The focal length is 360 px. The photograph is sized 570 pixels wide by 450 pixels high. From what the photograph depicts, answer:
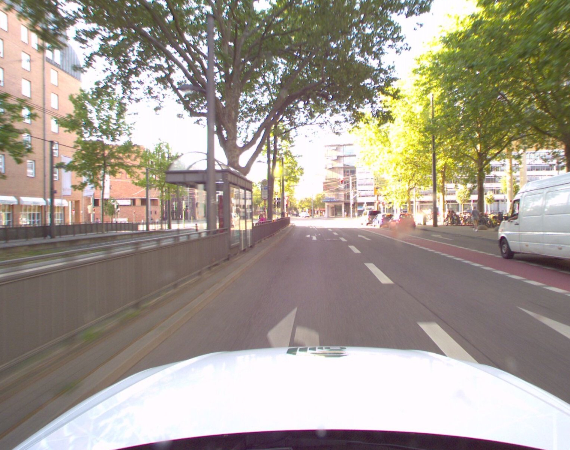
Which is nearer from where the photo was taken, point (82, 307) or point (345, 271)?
point (82, 307)

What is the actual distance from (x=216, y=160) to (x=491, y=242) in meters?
15.8

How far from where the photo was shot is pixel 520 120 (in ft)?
61.4

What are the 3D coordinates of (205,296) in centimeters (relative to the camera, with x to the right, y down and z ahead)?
(-133, 120, 639)

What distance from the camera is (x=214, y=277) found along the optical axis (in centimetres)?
829

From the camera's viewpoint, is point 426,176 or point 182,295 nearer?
point 182,295

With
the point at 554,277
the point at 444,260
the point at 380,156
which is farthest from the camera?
the point at 380,156

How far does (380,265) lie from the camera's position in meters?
10.6

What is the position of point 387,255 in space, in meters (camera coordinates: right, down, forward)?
(3.72, 1.08, 12.83)

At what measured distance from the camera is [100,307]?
448 cm

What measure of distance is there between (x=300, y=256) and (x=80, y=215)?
44809 millimetres

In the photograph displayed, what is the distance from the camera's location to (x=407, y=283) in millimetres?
7725

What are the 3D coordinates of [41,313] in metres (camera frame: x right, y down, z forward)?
(-2.23, 0.80, 3.58)

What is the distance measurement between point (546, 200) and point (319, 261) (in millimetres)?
6594

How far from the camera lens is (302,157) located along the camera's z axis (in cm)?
3910

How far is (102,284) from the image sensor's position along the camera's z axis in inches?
176

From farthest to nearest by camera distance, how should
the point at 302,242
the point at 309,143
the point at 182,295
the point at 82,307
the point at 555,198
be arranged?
the point at 309,143
the point at 302,242
the point at 555,198
the point at 182,295
the point at 82,307

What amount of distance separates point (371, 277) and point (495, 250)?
8.53m

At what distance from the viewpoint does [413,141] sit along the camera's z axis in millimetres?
37084

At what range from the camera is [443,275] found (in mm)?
8697

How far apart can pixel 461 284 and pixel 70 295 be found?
6997mm

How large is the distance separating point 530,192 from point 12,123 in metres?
23.7
